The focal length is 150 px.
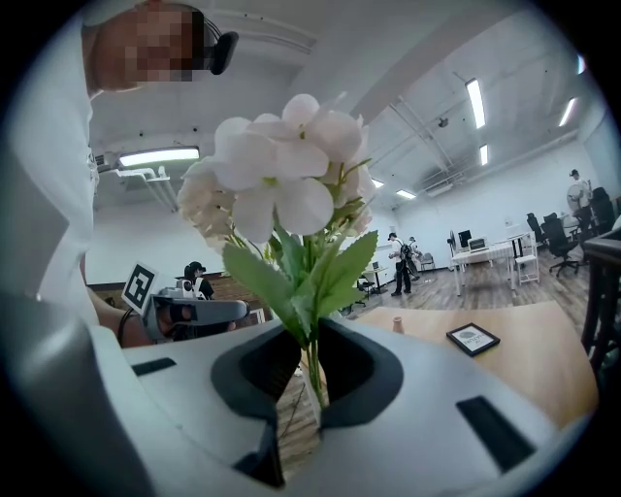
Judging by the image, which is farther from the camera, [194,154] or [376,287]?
[376,287]

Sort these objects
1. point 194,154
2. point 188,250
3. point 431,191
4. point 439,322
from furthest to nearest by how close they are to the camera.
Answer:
point 431,191, point 188,250, point 194,154, point 439,322

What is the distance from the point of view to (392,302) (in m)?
3.02

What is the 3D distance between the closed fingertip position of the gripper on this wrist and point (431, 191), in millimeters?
6214

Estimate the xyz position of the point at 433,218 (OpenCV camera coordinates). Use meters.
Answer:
(4.637, -1.036, 4.550)

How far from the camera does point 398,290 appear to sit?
3.44 meters

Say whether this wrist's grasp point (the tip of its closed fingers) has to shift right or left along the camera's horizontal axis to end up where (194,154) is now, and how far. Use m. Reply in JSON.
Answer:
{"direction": "left", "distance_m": 1.483}

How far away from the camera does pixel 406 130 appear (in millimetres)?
2177

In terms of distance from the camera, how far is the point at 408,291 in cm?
333.5

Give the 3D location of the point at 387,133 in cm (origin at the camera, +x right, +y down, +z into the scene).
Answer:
(152.3, -223.4, 227.9)

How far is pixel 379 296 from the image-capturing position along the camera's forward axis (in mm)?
3689

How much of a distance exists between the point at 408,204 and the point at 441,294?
4.23m

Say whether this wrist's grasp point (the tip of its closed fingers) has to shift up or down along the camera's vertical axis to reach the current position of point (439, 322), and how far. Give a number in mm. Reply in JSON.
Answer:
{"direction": "down", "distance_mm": 366}

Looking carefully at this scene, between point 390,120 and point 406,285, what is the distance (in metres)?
3.76

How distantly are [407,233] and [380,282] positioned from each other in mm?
2628

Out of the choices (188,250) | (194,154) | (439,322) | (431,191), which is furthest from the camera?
(431,191)

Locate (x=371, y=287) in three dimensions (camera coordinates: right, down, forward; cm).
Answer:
(188.1, 129.5, 427.7)

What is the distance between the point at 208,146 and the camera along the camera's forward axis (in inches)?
67.38

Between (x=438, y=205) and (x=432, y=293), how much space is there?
3643 mm

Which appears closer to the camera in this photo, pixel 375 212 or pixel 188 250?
pixel 188 250

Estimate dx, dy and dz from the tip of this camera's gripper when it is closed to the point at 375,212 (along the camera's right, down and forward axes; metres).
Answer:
(2.497, -1.356, 5.132)

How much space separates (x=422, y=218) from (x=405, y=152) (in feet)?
10.34

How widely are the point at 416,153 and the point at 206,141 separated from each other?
14.890ft

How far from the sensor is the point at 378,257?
4803 millimetres

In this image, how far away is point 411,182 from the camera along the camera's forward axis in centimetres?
424.5

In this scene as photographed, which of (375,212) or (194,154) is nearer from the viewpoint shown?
(194,154)

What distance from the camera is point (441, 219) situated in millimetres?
4263
